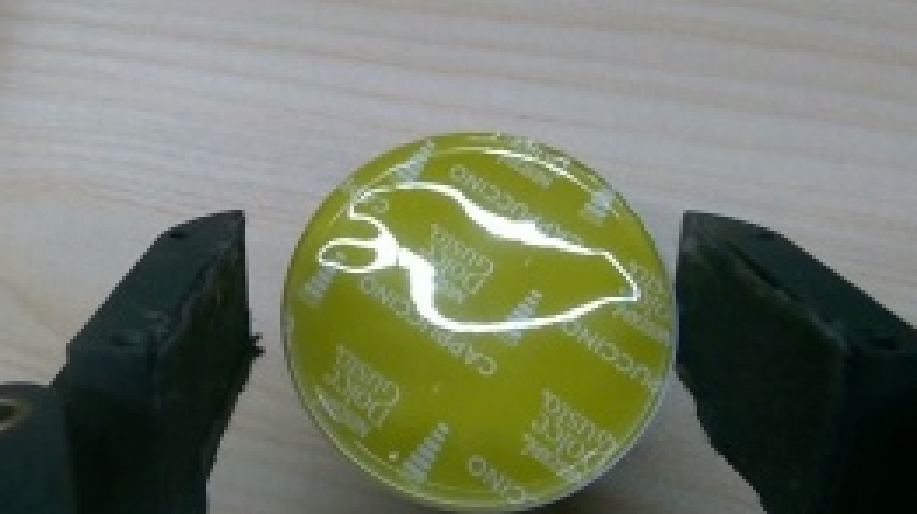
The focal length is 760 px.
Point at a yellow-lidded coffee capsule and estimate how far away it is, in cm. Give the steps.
Pixel: (481, 291)
Edges: (343, 185), (617, 459)
Span in the image = sqrt((617 - 343)**2 + (459 - 185)**2) = 387 px
Actual span ~ 4.4 cm
Depth = focal length * actual span / span in the image = 760 * 4.4 / 387 = 8.6 cm
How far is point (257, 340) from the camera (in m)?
0.135
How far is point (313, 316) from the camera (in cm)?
8.8
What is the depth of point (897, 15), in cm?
16.1
